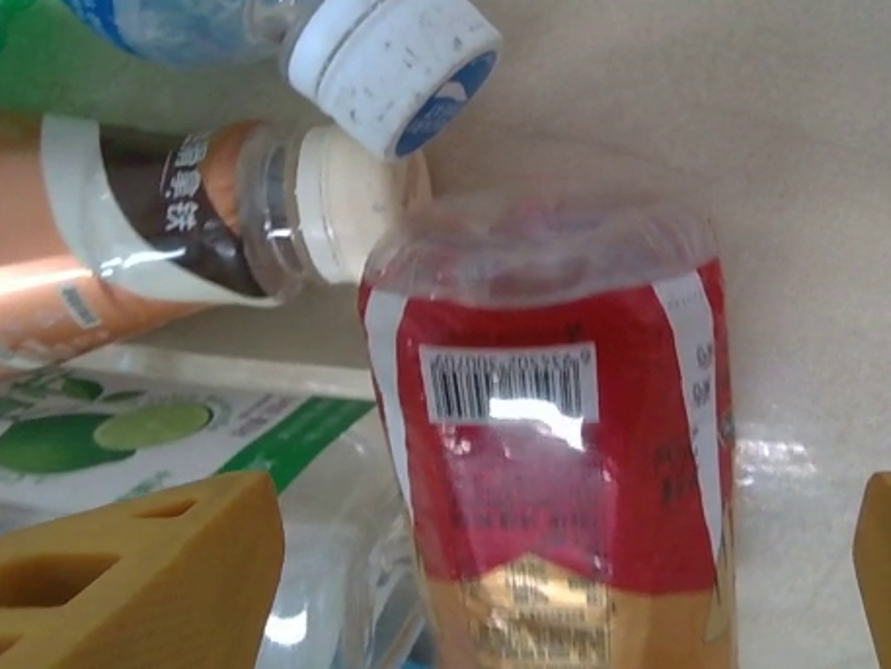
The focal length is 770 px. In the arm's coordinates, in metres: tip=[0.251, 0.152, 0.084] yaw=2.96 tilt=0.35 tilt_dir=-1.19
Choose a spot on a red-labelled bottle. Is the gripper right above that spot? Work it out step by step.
Red-labelled bottle: pixel (564, 490)
Where the gripper would land: (588, 456)
Error right in the picture ≈ -0.004 m
Error up in the picture ≈ -0.006 m
Picture right, in the arm's axes = (cos(yaw), sin(yaw)) = (cos(2.96), sin(2.96)) = (-0.984, 0.181)
Picture up, in the arm's axes = (-sin(yaw), cos(yaw)) = (-0.181, -0.984)
Move = error right * picture right + error up * picture up = -0.004 * (-0.984, 0.181) + (-0.006) * (-0.181, -0.984) = (0.005, 0.005) m
Goal = tip + move = (0.251, 0.152) + (0.005, 0.005) = (0.256, 0.157) m
Distance to move = sqrt(0.005^2 + 0.005^2) = 0.007 m
Lined up (within 0.02 m)? 0.007 < 0.02, so yes
